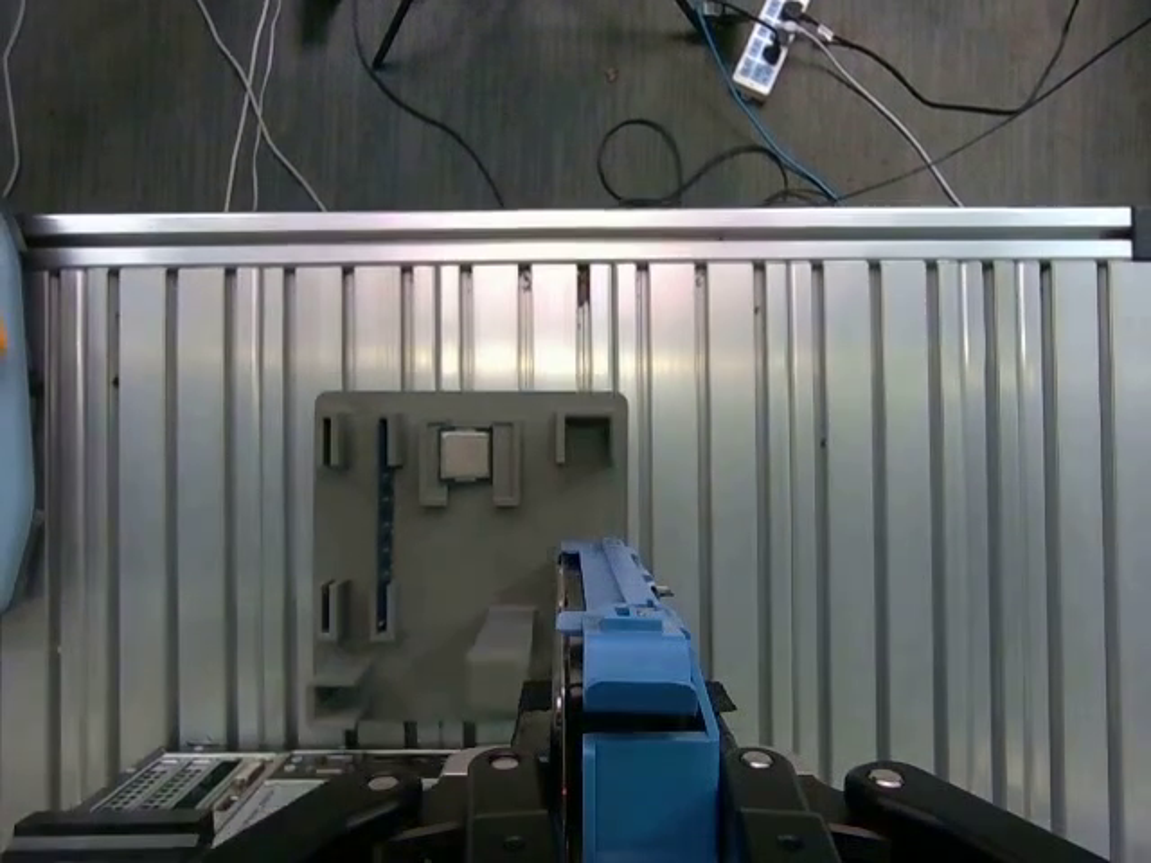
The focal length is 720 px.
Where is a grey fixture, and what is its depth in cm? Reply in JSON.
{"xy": [473, 540], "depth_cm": 47.0}
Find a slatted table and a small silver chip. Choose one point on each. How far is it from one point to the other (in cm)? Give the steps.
Slatted table: pixel (864, 450), depth ≈ 48.5 cm
Small silver chip: pixel (464, 453), depth ≈ 46.3 cm
Gap across the image ≈ 26.8 cm
Depth gap = 48.5 - 46.3 = 2.2 cm
Distance = √(gap across the image² + depth gap²) = √(26.8² + 2.2²) = 26.9 cm
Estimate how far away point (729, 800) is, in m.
0.10
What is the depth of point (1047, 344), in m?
0.49
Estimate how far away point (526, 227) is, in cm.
48.3
